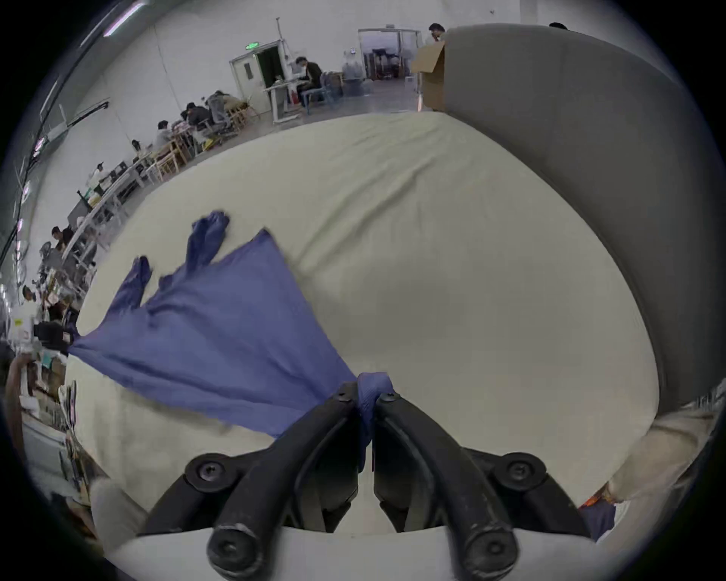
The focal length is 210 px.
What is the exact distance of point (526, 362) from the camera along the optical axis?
21.1 cm

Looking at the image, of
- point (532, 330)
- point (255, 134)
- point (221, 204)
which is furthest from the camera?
point (255, 134)

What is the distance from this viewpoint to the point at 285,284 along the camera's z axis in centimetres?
30.0

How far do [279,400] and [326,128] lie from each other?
3.219ft

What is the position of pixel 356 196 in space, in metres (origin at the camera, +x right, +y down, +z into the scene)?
(-0.013, -0.190, 0.407)

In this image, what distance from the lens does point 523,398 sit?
19.1 centimetres

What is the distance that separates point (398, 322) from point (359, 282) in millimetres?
79

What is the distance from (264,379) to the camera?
0.234 m

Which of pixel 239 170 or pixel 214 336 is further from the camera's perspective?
pixel 239 170

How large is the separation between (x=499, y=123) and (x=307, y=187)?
28.79 inches

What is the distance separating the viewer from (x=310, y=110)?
3352 mm

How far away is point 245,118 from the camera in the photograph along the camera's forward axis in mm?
3808

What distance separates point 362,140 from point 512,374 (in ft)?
2.415

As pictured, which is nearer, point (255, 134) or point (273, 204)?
point (273, 204)

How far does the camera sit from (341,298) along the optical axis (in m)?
0.283

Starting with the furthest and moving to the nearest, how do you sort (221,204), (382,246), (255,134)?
(255,134), (221,204), (382,246)

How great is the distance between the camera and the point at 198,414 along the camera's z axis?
0.212 metres

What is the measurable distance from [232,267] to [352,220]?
23.1cm

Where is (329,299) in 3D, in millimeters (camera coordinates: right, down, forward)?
(-44, 12, 284)

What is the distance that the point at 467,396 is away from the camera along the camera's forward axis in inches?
8.08

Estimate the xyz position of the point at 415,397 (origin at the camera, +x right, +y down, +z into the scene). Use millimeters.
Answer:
(57, 117, 211)

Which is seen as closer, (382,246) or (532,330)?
(532,330)

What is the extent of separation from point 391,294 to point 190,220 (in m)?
0.614
